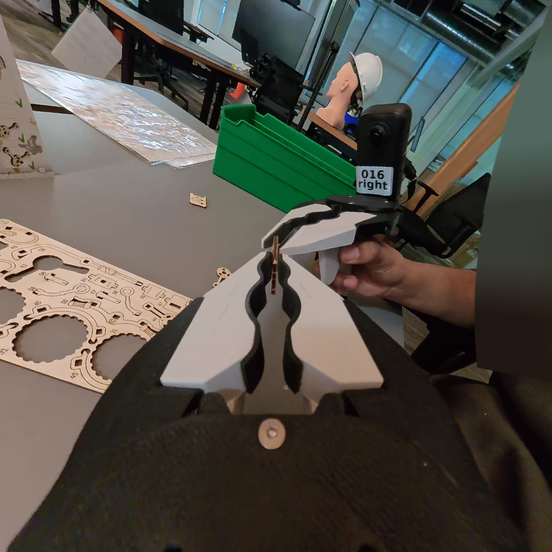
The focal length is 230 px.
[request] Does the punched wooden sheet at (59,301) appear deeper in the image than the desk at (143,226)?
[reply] No
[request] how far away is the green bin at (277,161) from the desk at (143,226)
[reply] 0.237 m
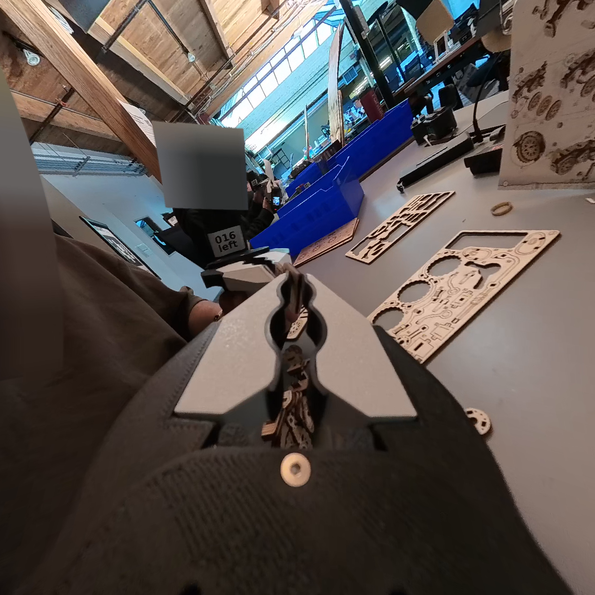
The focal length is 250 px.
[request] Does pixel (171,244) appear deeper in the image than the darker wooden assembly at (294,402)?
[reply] Yes
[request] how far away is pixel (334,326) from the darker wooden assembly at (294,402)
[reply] 0.133 m
